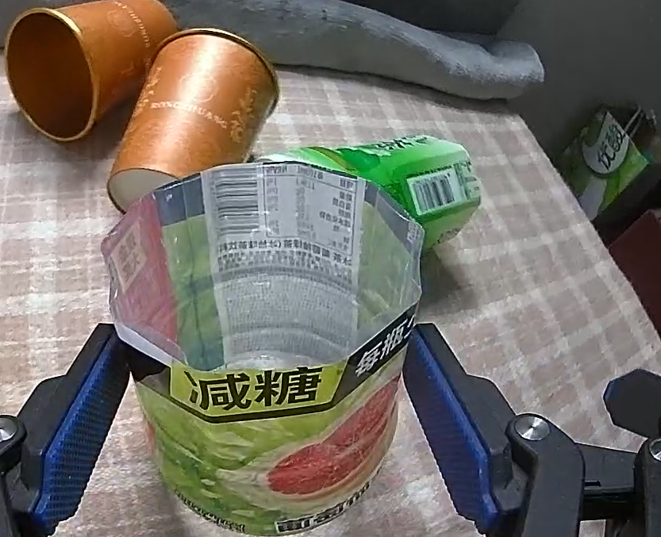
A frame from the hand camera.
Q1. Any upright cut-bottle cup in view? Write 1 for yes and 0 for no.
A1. 1

